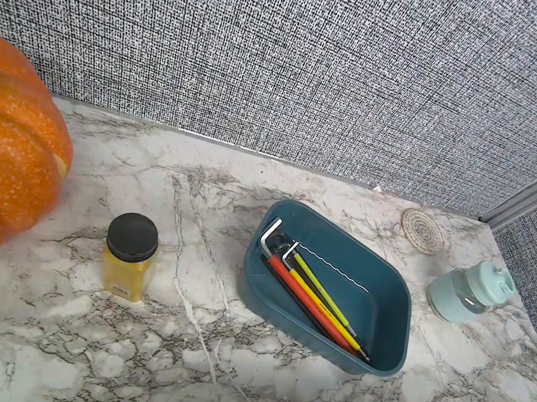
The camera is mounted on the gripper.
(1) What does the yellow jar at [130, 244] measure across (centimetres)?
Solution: 4.4
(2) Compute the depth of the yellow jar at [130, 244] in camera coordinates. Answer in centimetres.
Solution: 27.4
